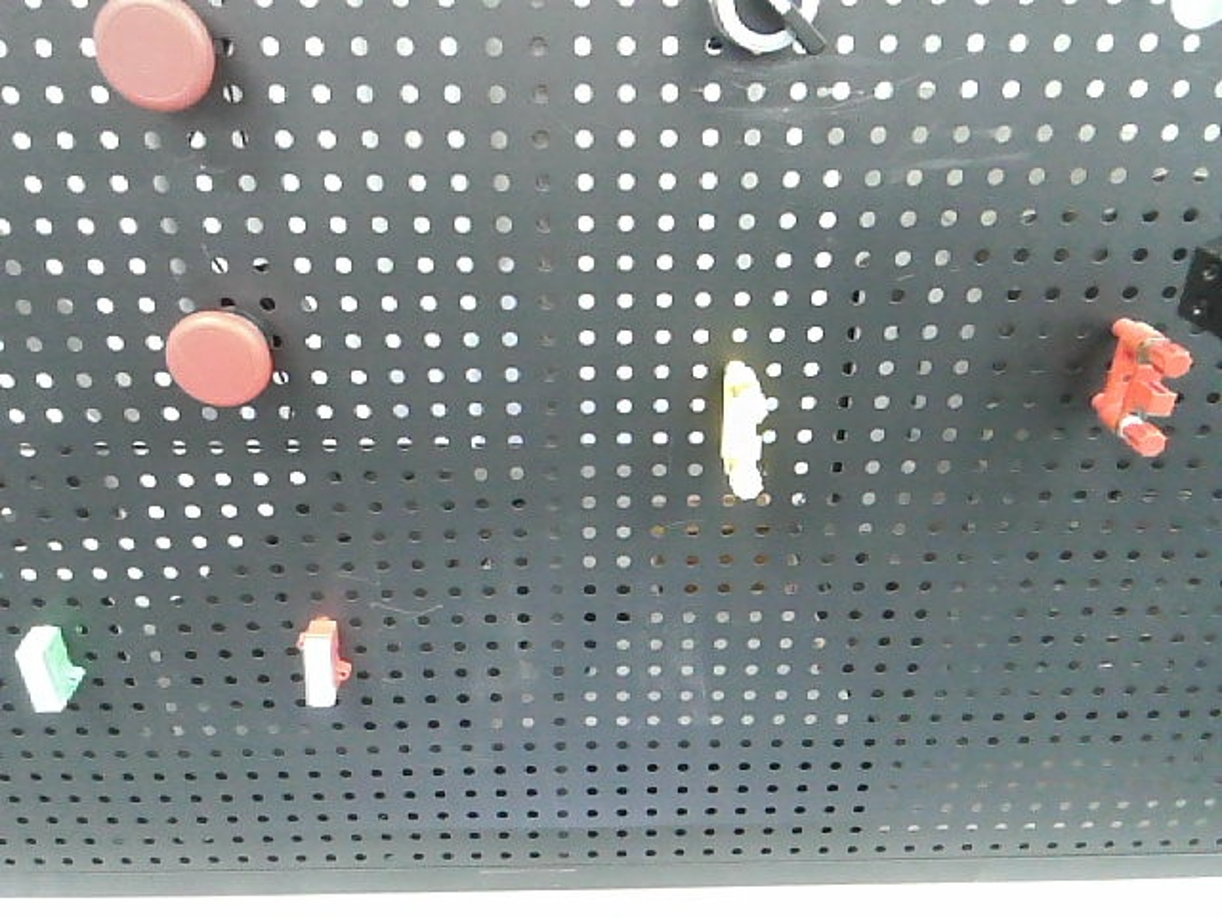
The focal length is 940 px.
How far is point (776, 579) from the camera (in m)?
0.439
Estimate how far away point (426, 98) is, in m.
0.345
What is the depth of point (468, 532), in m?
0.427
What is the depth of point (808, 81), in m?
0.346
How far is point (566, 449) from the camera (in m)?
0.411
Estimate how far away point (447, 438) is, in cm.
40.4
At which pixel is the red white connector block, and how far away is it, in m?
(325, 667), 0.437 m
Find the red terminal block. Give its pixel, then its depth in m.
(1137, 392), 0.374 m
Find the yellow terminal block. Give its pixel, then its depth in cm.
(741, 444), 36.7 cm
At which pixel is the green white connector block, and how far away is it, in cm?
(50, 673), 43.2 cm
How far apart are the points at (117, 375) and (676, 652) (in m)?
0.277
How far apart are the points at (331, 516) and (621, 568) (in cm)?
13.3
